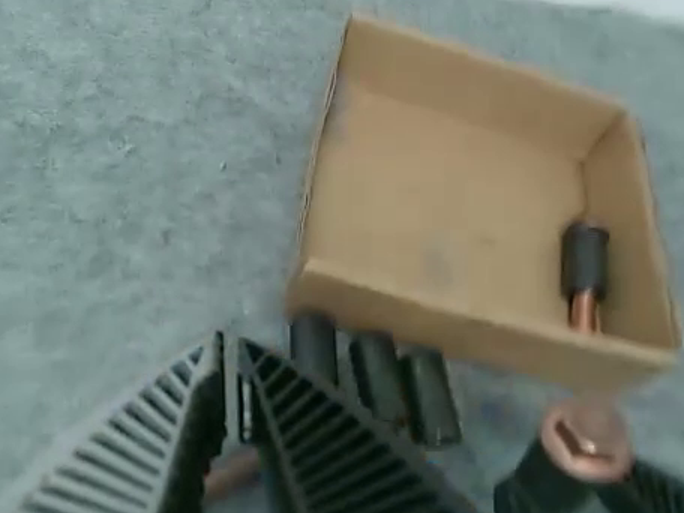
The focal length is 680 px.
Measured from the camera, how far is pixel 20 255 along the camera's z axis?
0.824ft

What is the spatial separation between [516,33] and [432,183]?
0.14 metres

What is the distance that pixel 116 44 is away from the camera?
1.070ft

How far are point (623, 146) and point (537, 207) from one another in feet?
0.18

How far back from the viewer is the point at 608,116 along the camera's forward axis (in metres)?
0.36

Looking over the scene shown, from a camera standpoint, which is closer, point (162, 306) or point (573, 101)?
point (162, 306)

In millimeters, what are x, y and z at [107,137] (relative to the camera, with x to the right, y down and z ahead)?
(-104, -53, 294)

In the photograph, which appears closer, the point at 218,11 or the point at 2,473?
the point at 2,473

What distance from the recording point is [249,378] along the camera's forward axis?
119 mm

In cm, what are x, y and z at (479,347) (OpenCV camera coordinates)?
(5.2, 3.5, 26.4)

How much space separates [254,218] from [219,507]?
121 mm

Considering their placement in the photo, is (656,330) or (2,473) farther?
(656,330)

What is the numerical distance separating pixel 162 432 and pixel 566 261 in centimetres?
25.1

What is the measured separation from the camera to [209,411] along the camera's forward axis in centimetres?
11.2

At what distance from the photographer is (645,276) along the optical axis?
0.30 meters

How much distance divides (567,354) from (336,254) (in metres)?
0.10

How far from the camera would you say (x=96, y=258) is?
258 mm

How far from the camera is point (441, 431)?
24.0 cm

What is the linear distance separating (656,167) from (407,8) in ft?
0.54

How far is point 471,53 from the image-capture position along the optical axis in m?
0.34

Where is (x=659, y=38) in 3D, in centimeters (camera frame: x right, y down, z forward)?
(20.2, -14.0, 45.1)
